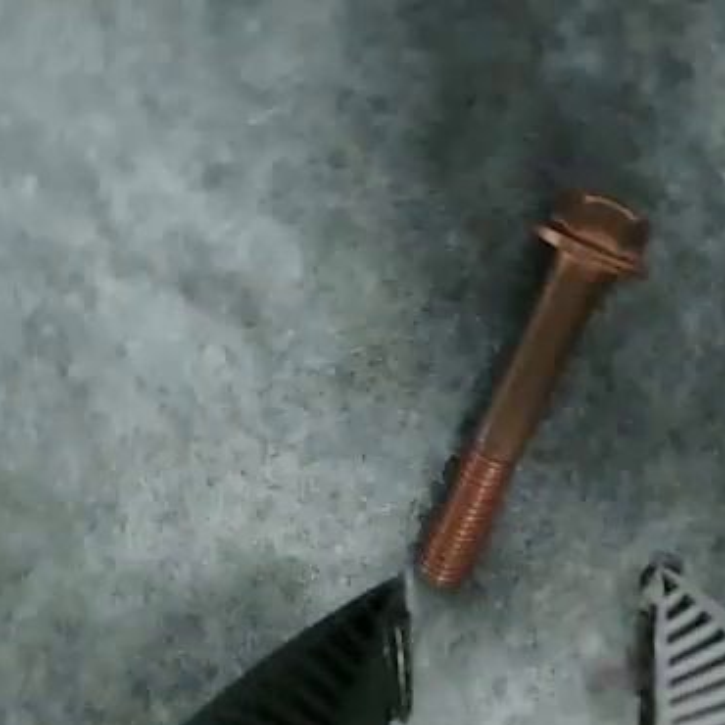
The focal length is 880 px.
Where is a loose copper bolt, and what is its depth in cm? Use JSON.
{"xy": [528, 400], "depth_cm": 16.1}
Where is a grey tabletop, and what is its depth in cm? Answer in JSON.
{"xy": [69, 296], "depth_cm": 16.9}
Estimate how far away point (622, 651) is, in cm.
17.9
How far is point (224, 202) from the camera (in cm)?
16.1
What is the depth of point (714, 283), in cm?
15.6
